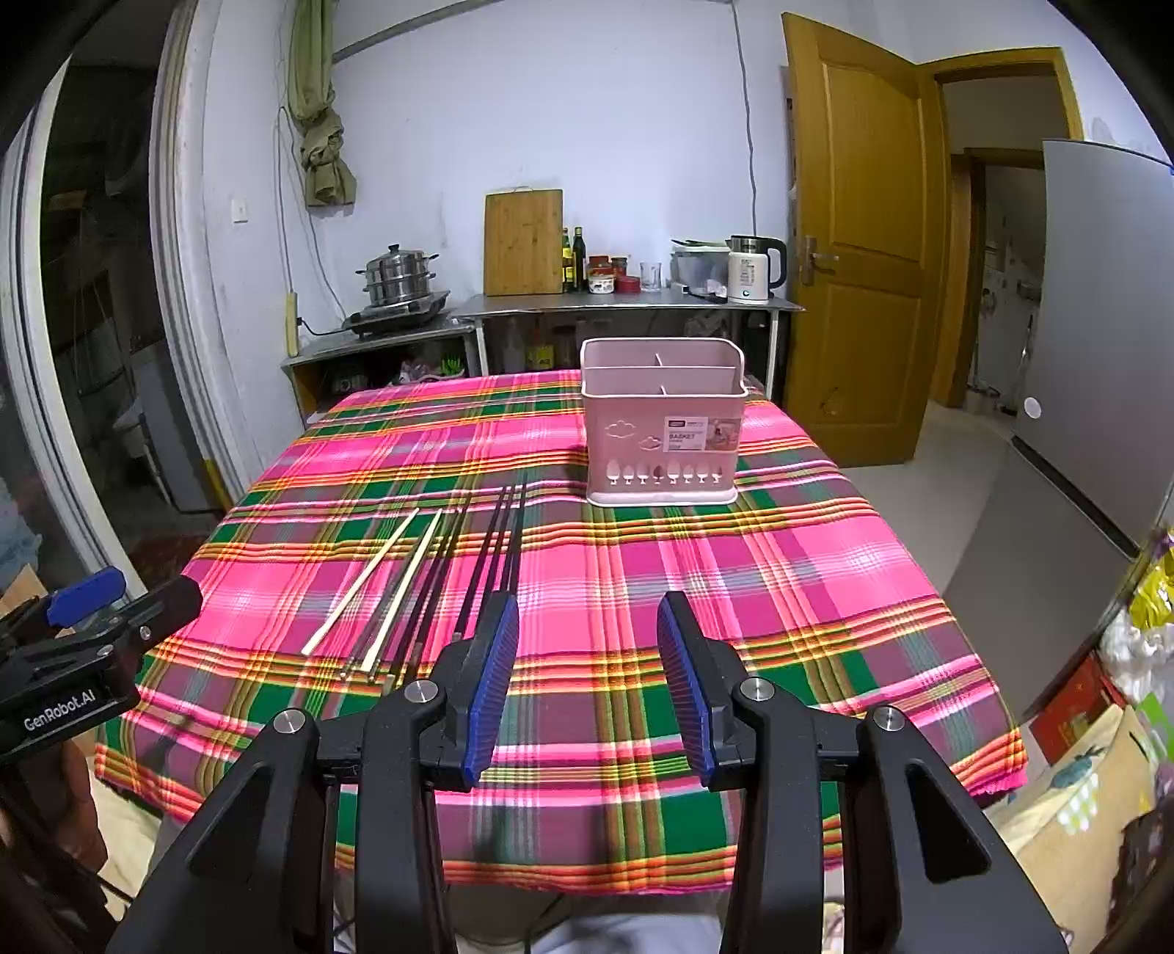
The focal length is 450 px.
Which of the cutting board or the kettle is the shorter distance from the camera?
[A] the cutting board [B] the kettle
Answer: B
